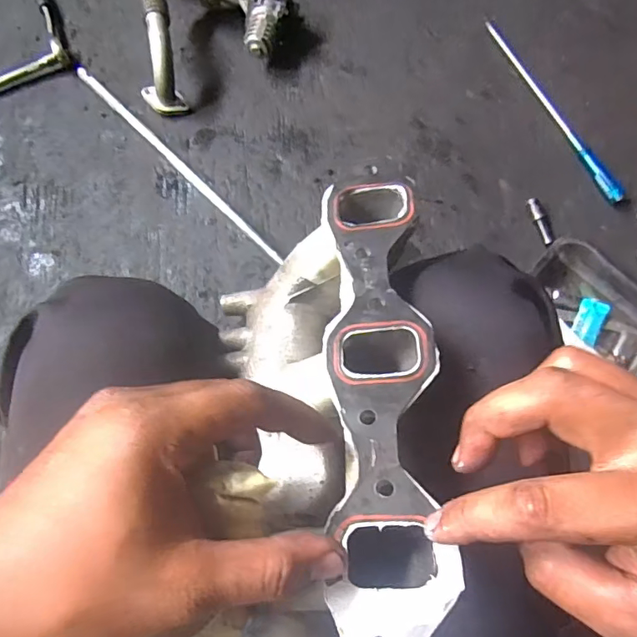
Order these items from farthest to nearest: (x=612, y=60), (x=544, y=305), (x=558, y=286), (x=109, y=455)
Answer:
(x=612, y=60) > (x=558, y=286) > (x=544, y=305) > (x=109, y=455)

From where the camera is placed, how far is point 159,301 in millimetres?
334

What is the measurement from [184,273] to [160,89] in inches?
11.90

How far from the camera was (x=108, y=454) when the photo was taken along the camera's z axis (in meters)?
0.176

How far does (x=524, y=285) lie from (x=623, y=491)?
0.183 meters

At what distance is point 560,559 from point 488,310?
15.2cm

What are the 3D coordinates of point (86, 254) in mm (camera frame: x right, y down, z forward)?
(-363, -95, 804)

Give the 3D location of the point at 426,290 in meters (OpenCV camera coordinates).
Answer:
(0.065, -0.014, 0.317)

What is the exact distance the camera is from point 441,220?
0.872m

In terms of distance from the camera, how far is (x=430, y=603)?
0.669 ft

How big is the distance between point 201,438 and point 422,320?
0.143 metres

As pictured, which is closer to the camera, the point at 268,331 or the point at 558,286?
the point at 268,331

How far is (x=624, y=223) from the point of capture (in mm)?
873

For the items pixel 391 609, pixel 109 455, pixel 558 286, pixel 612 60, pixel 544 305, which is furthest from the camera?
pixel 612 60

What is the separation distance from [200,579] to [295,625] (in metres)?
0.101

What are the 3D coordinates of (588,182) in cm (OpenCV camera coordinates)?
(44.8, -21.8, 90.4)

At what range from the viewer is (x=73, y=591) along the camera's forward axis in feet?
0.515

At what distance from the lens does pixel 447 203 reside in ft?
2.900

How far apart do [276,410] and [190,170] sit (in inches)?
28.37

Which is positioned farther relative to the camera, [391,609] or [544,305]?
[544,305]

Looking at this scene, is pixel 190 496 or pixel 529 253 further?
pixel 529 253

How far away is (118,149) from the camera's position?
0.871 m

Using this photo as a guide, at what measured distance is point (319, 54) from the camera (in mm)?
964
